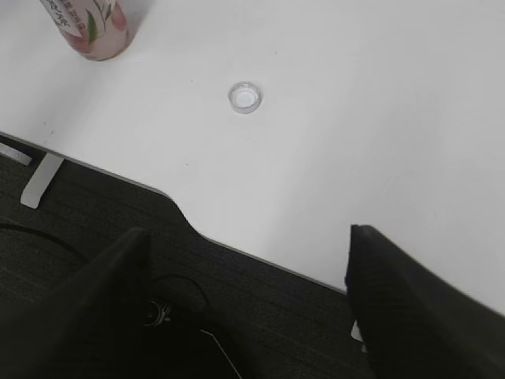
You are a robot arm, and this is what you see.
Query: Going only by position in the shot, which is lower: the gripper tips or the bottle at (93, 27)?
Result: The gripper tips are lower in the shot.
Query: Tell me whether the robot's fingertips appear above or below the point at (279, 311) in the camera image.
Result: In the camera image, the robot's fingertips are above the point at (279, 311).
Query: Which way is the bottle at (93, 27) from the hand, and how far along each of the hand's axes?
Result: Estimate: 14.2 cm left, 4.8 cm up and 29.5 cm forward.
